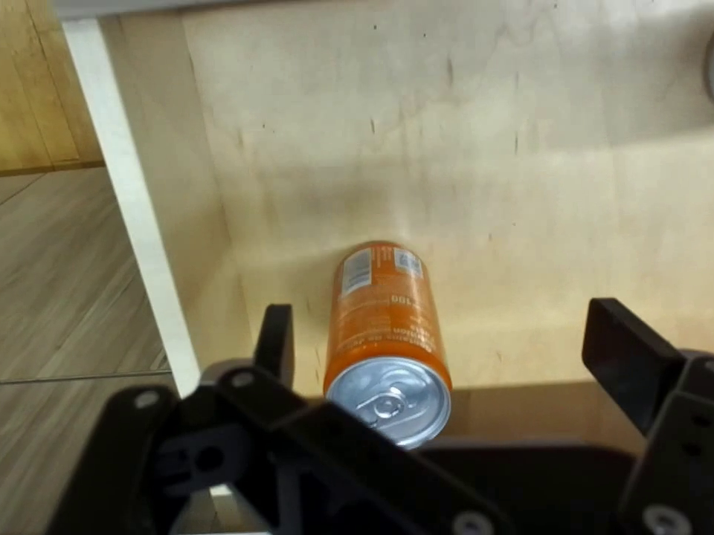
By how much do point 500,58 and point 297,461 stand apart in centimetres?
23.0

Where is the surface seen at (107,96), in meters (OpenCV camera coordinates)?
(-0.094, -0.064, 0.202)

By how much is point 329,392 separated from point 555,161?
16.7 centimetres

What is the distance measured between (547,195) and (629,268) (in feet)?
0.23

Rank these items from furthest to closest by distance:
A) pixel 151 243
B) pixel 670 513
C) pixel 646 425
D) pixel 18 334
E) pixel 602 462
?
pixel 18 334
pixel 151 243
pixel 646 425
pixel 602 462
pixel 670 513

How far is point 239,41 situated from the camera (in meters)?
0.26

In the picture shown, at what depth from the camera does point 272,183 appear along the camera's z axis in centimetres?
29.4

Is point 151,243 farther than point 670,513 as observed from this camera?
Yes

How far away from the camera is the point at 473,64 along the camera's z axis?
26.3 centimetres

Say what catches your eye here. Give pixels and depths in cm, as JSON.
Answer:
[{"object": "drawer", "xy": [564, 223], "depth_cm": 30.2}]

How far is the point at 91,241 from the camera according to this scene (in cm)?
64.5

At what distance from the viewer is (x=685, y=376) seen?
118mm

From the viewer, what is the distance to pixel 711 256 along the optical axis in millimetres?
309

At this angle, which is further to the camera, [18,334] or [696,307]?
[18,334]

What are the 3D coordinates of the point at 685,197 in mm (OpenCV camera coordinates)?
(172, -37, 293)

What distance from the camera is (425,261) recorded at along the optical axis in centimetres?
31.6

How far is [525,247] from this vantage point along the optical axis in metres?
0.31

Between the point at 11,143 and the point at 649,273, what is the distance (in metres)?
1.12
